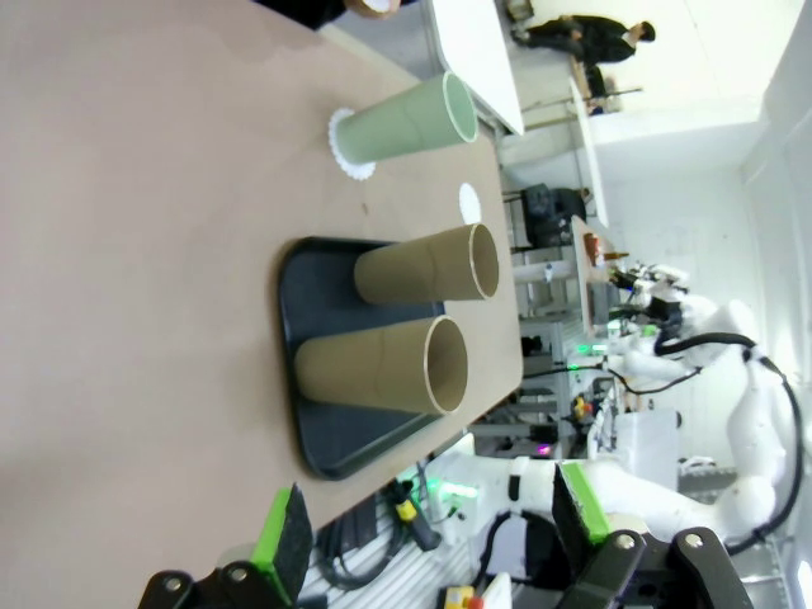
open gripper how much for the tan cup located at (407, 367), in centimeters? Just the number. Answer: 7.0
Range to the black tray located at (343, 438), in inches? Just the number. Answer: 19.9
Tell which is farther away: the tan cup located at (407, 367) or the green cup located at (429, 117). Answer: green cup
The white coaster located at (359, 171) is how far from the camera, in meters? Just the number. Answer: 0.579
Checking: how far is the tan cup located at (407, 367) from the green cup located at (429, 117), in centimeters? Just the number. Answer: 27.7
